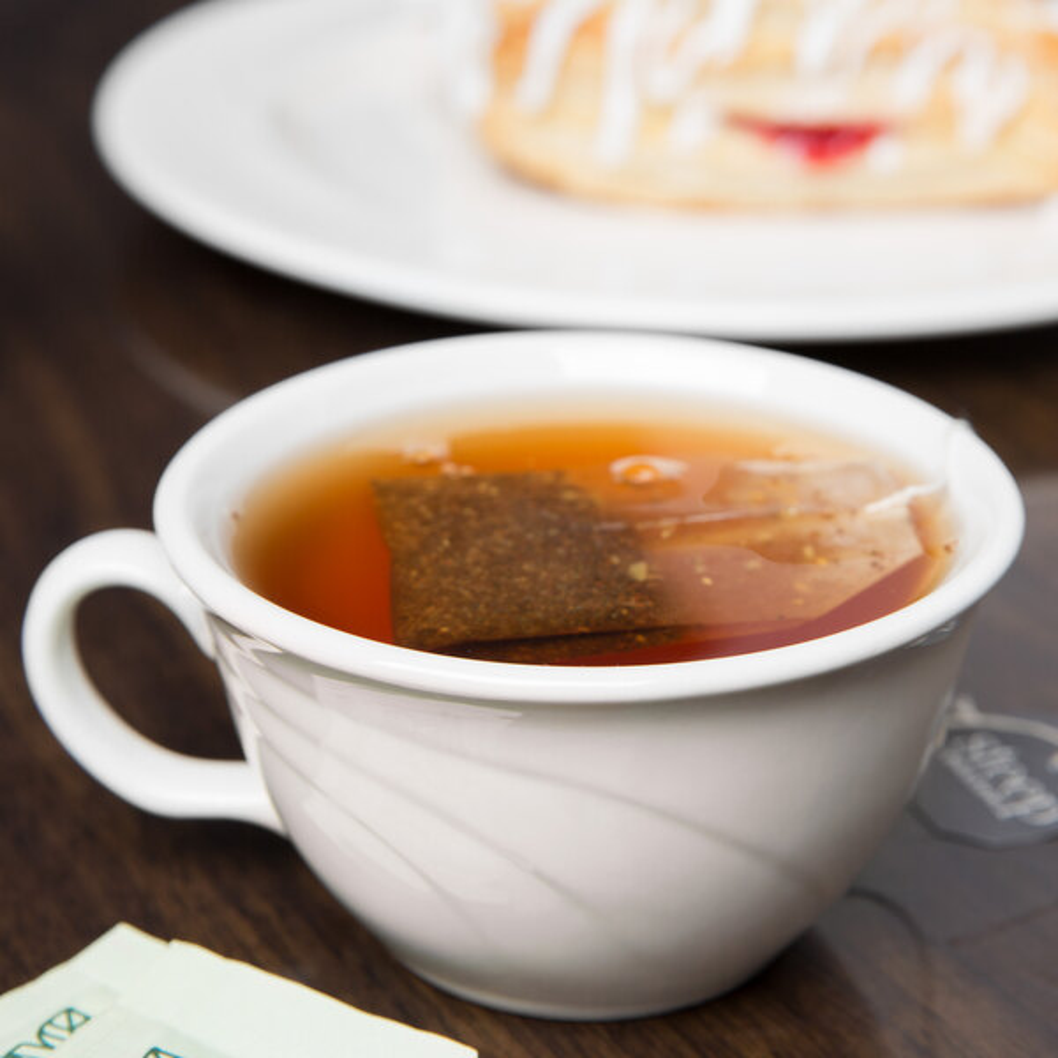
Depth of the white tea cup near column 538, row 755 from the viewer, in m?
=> 0.24 meters
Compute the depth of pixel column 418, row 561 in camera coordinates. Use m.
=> 0.27 meters
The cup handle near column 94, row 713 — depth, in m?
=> 0.29 meters
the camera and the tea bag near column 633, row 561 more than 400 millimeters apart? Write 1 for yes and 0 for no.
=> 0
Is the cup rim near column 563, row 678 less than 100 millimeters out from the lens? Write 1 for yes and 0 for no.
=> 0
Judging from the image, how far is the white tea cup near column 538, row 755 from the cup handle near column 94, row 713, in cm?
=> 7 centimeters
